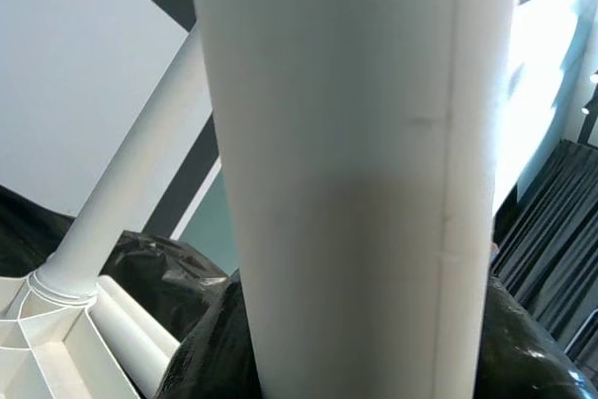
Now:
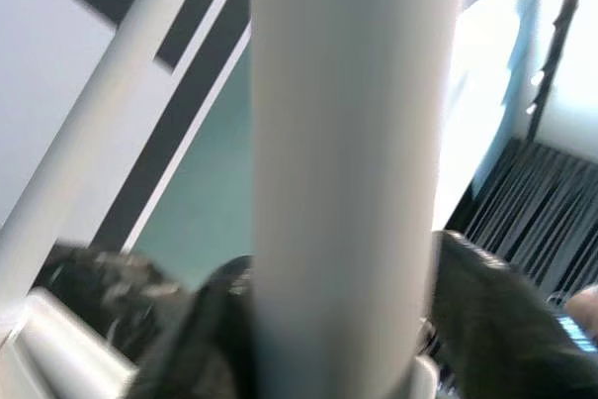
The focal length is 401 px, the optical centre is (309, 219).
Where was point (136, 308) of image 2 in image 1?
[187, 293]
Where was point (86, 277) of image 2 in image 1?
[141, 261]
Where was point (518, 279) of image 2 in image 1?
on the gripper
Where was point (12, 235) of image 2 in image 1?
[89, 217]
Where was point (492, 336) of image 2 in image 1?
on the gripper
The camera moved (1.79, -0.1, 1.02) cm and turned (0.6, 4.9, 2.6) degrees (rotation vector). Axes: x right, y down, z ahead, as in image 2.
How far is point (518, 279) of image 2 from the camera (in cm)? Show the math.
Same point in image 1: it moves with the camera, so can't triangulate
Depth ≈ 7.0 cm
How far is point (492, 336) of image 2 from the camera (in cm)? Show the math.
Same point in image 1: it moves with the camera, so can't triangulate
Depth ≈ 6.6 cm
